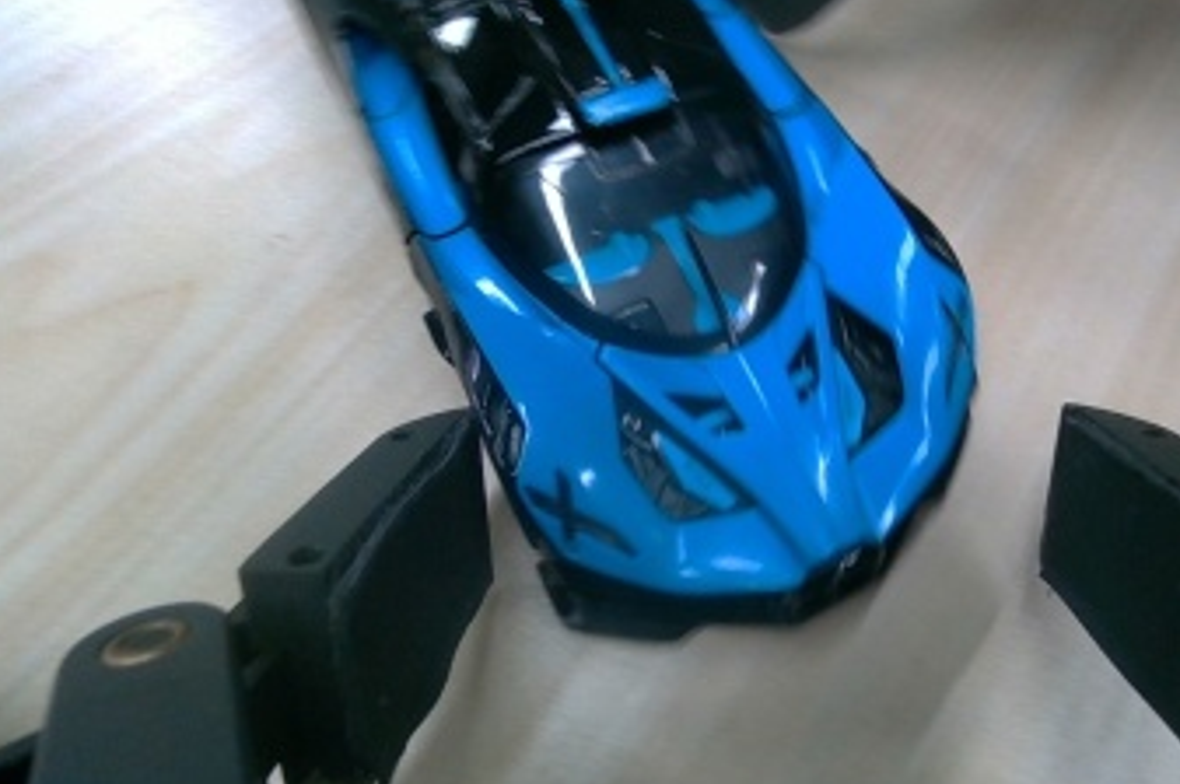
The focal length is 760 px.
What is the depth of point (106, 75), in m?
0.136
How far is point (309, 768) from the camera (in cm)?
6.3
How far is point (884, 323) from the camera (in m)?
0.088
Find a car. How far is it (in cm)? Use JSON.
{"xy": [702, 316], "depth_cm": 8.5}
